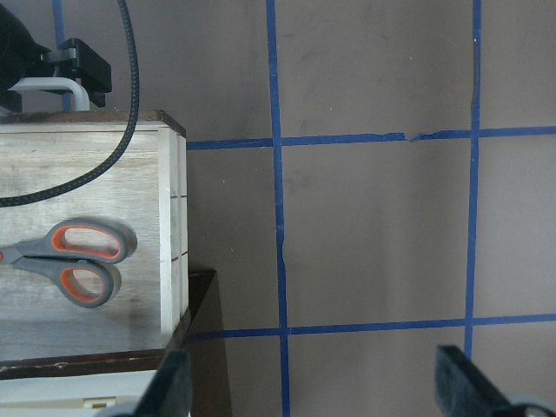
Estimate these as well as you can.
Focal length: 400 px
<question>Please compare the surface at column 131, row 377 and the surface at column 273, row 155 and say which is nearer to the camera.</question>
<answer>surface at column 131, row 377</answer>
<question>Let me know the depth of the surface at column 23, row 76. In millimetres, please.</question>
<answer>333</answer>
<question>The surface at column 273, row 155 from the surface at column 23, row 76, distance (millimetres)?</question>
<answer>259</answer>
<question>Is the surface at column 176, row 164 or the surface at column 258, row 404 the nearer one?</question>
<answer>surface at column 176, row 164</answer>
